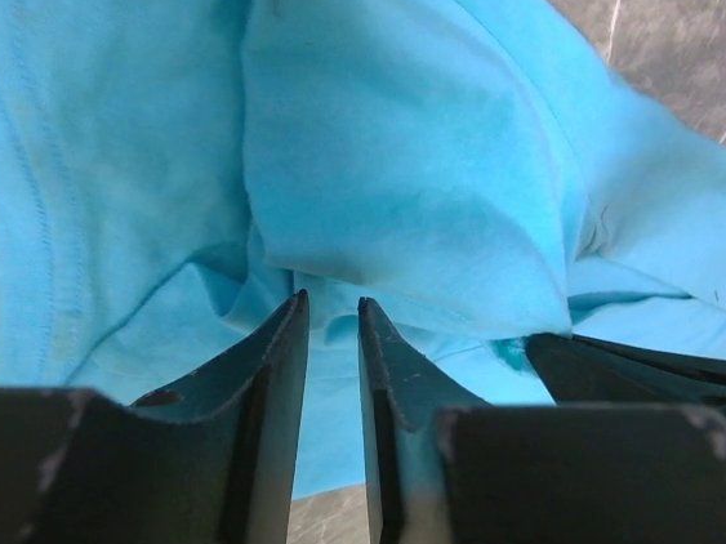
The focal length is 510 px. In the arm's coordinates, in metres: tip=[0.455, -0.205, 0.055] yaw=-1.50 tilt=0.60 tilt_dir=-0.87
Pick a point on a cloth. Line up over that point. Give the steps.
Cloth: pixel (197, 126)
Where the gripper would land: (311, 280)
Gap right in the picture ≈ -0.024 m
Gap up in the picture ≈ 0.047 m
Picture right, in the arm's axes = (cos(yaw), sin(yaw)) = (cos(-1.50), sin(-1.50)) = (0.071, -0.997)
Picture up, in the arm's axes = (-sin(yaw), cos(yaw)) = (0.997, 0.071)
Move = gap right × picture right + gap up × picture up = -0.024 × (0.071, -0.997) + 0.047 × (0.997, 0.071) = (0.045, 0.027) m
New position = tip + move = (0.455, -0.205) + (0.045, 0.027) = (0.500, -0.178) m
Length of the move = √(0.045² + 0.027²) = 0.052 m
Lined up to begin with (within 0.02 m)? 0.052 ≥ 0.02, so no
